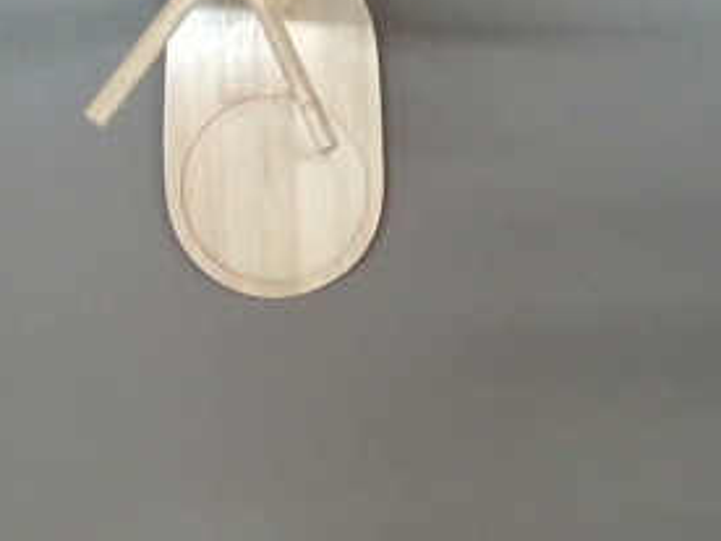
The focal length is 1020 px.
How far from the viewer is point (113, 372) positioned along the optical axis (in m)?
0.663

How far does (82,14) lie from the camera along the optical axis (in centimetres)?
62.3

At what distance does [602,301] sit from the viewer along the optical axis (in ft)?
2.165

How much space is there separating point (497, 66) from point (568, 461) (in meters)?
0.263

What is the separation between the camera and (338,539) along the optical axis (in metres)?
0.686

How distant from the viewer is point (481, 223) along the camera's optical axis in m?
0.650

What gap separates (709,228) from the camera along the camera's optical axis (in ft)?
2.142

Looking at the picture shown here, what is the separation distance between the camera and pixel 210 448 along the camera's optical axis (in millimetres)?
673

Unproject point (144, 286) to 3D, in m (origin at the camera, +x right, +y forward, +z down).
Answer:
(-0.140, 0.653, 0.010)

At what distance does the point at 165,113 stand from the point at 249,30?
2.89 inches

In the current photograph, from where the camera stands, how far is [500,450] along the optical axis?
0.677 metres

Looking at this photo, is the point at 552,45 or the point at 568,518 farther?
the point at 568,518

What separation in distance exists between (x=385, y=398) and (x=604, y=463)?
0.153 metres

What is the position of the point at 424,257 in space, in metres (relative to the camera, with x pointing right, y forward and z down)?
(0.041, 0.653, -0.009)

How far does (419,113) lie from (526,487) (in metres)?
0.258

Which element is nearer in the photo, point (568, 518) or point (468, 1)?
point (468, 1)

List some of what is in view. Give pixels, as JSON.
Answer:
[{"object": "rack", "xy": [270, 87]}]
